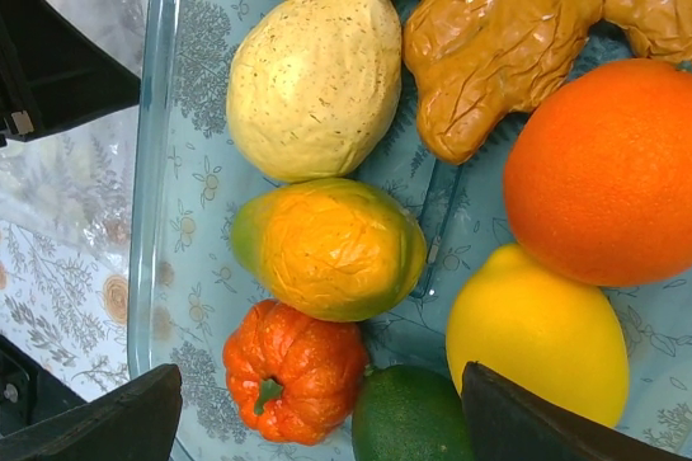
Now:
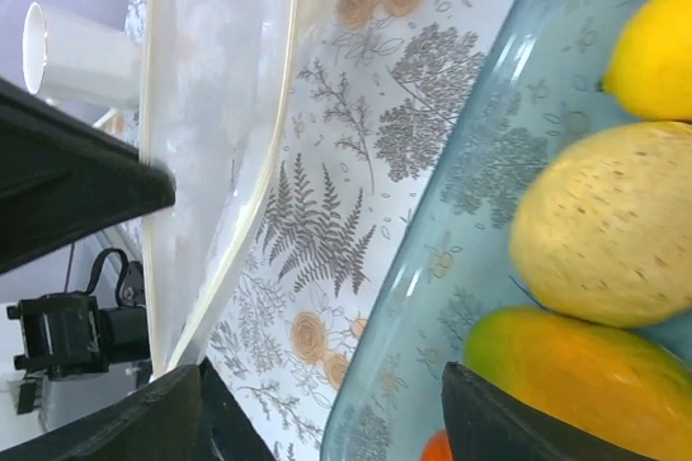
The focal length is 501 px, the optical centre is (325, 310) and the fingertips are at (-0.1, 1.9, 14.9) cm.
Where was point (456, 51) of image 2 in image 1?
out of view
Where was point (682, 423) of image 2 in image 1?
[370, 223]
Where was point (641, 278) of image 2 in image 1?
[315, 120]
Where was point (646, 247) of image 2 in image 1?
[308, 90]
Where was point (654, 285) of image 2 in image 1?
[327, 123]
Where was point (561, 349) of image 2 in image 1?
[284, 203]
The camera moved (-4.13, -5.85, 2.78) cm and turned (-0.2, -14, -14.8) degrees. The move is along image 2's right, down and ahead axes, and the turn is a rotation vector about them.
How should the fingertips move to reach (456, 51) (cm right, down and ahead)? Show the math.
Match in image 1: out of view, so can't triangulate
Depth ~ 27.8 cm
Right of the camera ~ 7.4 cm
Down from the camera ~ -14.5 cm
Offset = (right, down, depth) - fingertips = (7.4, -14.5, 27.8) - (-0.1, 1.9, 14.9) = (7.5, -16.4, 12.9) cm
Is that point where the fingertips would close? no
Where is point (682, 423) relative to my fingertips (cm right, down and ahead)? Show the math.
Match in image 1: (370, 223)
Lens distortion: small
Without the rotation = (370, 223) rotated by (0.2, 14, 14.8) degrees = (520, 248)
Disparity in y = 248 - 423 = -175 px
Pixels from centre = 248 - 310 = -62 px
Depth = (focal length * move down - pixels from centre * move ahead) / disparity = (501 * (-5.85) - (-62) * 2.78) / (-175) = (-2930.85 - (-172.36)) / (-175) = -2758.49 / (-175) = 15.8 cm
Right of the camera = (x - centre x) * depth / focal length = (682 - 325) * 15.8 / 501 = 11.3 cm
Down from the camera = (y - centre y) * depth / focal length = (423 - 310) * 15.8 / 501 = 3.6 cm
Offset = (right, down, depth) - fingertips = (11.3, 3.6, 15.8) - (-0.1, 1.9, 14.9) = (11.4, 1.7, 0.9) cm
Is that point where the fingertips would close? no
